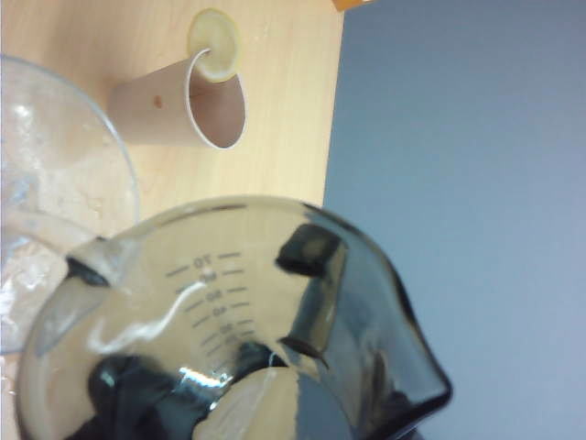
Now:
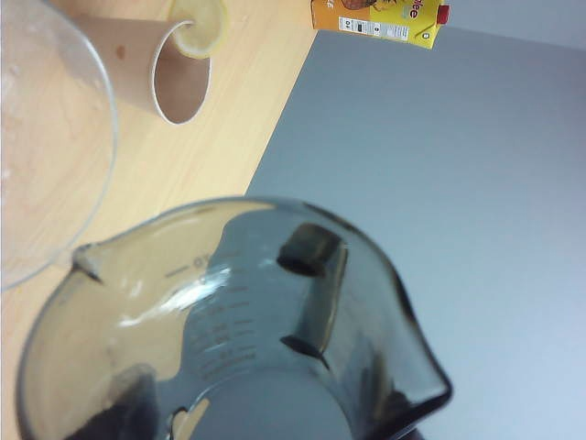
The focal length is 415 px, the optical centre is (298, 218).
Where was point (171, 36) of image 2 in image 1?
[195, 69]
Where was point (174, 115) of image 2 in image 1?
[225, 140]
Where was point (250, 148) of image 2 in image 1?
[313, 148]
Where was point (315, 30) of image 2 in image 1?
[341, 12]
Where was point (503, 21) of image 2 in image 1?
out of view
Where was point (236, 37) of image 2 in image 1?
[265, 49]
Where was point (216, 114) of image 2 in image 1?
[270, 128]
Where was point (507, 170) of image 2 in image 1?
out of view
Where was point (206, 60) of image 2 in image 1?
[234, 78]
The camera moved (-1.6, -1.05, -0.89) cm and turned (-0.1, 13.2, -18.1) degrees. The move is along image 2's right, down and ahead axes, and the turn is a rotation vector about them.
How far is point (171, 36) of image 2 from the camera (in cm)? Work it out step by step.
Match in image 1: (195, 69)
Lens distortion: small
With the camera's turn undone = (195, 69) rotated by (0.1, -13.2, 18.1) degrees = (145, 15)
Shift in x = 145 − 171 = -26 px
Pixels from centre = 145 − 298 = -153 px
Depth = (focal length × move right − pixels from centre × move ahead) ÷ shift = (415 × (-1.6) − (-153) × (-0.89)) ÷ (-26) = (-664 − 136.17) ÷ (-26) = -800.17 ÷ (-26) = 30.8 cm
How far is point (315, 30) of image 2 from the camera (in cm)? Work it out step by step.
Match in image 1: (341, 12)
Lens distortion: small
With the camera's turn undone = (341, 12) rotated by (0.1, -13.2, 18.1) degrees = (308, 23)
Shift in x = 308 − 315 = -7 px, too small to triangulate
Depth ≈ 83.7 cm
